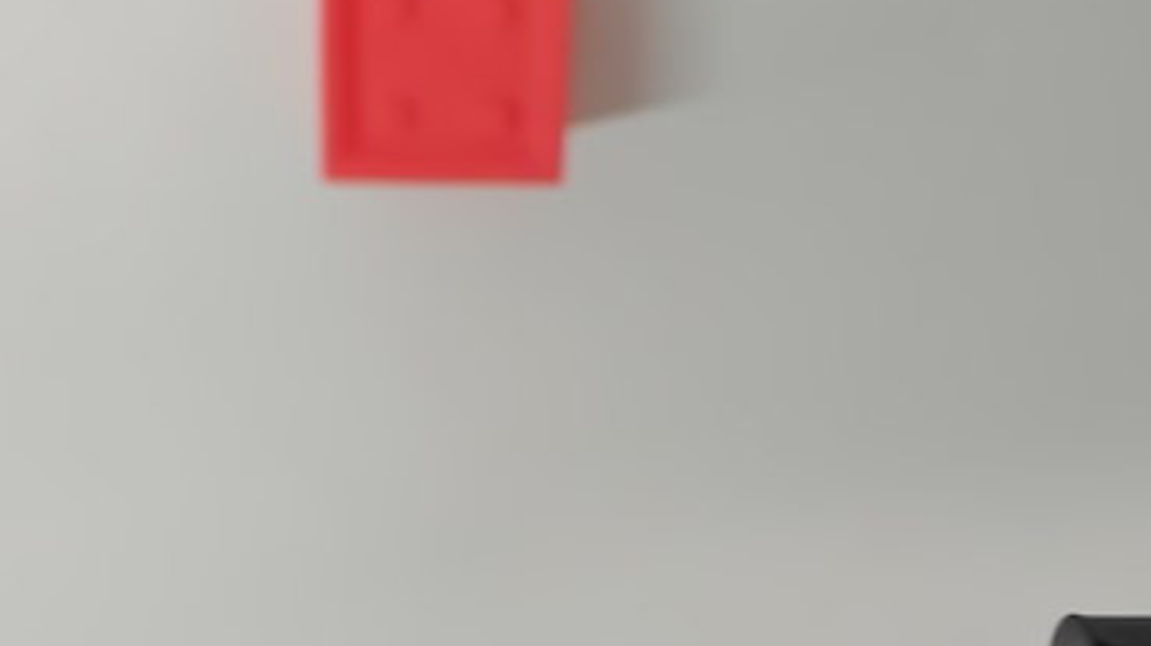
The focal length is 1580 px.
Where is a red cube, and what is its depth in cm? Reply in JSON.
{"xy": [447, 7], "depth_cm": 33.9}
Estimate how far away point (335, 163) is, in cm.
34.5
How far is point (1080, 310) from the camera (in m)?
0.408
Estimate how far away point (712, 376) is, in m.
0.414
